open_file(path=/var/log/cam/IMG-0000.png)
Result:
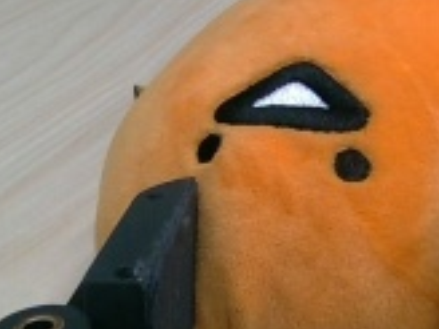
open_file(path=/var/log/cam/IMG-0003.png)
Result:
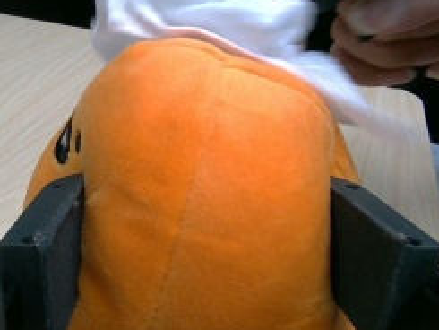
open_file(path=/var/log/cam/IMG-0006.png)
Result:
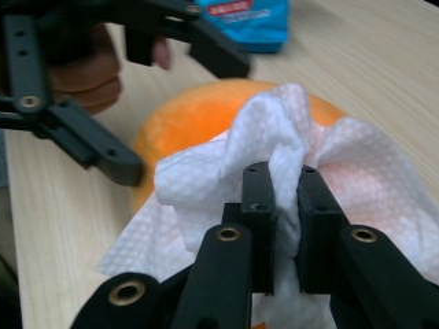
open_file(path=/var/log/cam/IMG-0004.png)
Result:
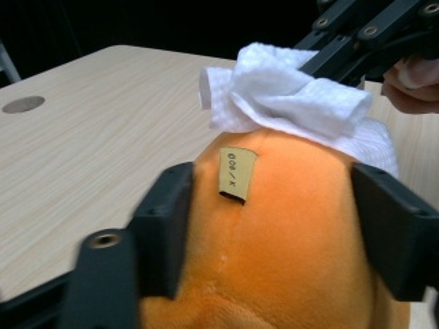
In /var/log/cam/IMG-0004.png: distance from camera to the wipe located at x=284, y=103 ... 104 mm.
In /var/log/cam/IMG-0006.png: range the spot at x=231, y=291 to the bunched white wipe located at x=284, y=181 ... 46 mm.
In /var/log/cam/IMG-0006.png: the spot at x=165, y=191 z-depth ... 97 mm.
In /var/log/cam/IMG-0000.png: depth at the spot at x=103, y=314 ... 68 mm.
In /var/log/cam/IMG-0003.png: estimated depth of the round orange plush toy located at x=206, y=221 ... 75 mm.
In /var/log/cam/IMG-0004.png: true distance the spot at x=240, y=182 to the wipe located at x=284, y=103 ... 39 mm.
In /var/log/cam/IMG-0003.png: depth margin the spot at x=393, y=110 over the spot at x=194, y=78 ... 303 mm.
